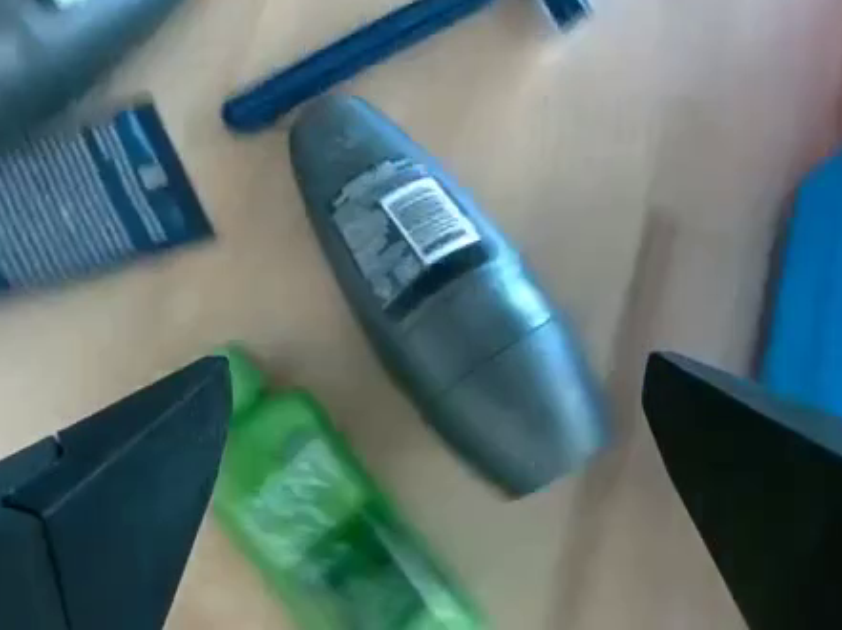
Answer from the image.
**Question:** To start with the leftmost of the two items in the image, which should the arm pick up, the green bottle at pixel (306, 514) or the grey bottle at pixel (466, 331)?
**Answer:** the green bottle

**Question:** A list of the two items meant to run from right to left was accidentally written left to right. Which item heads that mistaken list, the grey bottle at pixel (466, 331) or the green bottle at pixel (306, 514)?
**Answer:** the green bottle

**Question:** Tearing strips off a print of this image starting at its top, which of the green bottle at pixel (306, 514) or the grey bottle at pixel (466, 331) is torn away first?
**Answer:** the grey bottle

